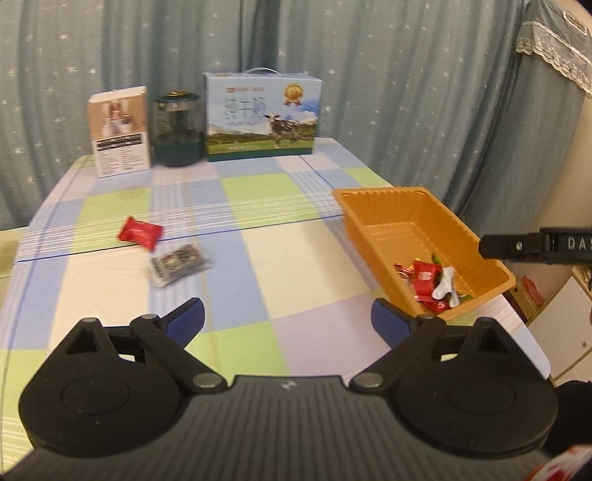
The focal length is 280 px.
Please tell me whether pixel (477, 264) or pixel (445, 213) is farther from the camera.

pixel (445, 213)

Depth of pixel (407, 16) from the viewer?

70.8cm

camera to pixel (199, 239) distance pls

41.3cm

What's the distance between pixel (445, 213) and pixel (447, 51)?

89.9cm

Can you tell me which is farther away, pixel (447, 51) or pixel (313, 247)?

pixel (447, 51)

